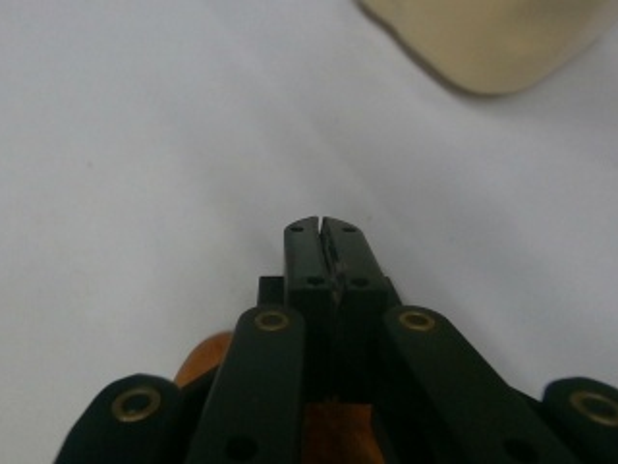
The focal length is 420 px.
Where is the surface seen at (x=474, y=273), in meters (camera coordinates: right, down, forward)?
(0.048, 0.012, 0.128)

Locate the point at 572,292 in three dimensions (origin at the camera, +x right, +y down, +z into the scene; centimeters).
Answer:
(7.7, 1.8, 12.9)

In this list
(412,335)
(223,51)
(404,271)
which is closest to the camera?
(412,335)

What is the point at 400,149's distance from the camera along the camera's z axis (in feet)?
0.462

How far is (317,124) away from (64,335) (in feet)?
0.325

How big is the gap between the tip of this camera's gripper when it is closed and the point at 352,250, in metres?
0.027

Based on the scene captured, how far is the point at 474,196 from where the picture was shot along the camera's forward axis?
0.451 feet

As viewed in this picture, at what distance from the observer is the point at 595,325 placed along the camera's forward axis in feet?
0.413

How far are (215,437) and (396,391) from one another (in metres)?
0.031

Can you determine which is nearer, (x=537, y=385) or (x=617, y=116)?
(x=537, y=385)

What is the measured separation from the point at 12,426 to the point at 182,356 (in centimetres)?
4.4

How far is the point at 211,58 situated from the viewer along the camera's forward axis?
0.481 feet

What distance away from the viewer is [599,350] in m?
0.123

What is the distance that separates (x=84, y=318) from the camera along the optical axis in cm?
11.0

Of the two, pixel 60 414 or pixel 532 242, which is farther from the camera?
pixel 532 242

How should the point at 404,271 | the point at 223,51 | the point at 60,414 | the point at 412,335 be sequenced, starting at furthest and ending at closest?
1. the point at 223,51
2. the point at 404,271
3. the point at 60,414
4. the point at 412,335

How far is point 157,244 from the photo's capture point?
4.72 inches

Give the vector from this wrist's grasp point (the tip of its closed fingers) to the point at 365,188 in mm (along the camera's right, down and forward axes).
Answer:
(17, -20, 21)

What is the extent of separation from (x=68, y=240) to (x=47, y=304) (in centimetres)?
1.9

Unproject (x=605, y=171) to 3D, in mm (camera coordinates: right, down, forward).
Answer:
(98, -20, 146)

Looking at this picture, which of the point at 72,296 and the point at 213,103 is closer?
the point at 72,296

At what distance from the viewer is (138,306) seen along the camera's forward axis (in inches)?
4.44

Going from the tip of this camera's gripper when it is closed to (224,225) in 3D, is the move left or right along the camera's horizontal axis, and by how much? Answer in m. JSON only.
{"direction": "left", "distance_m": 0.025}

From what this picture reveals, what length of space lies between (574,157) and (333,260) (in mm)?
108

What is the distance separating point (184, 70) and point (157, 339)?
0.300 ft

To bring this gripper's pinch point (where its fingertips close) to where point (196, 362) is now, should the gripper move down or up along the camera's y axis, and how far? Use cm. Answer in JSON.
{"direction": "down", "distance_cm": 1.9}

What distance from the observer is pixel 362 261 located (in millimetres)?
83
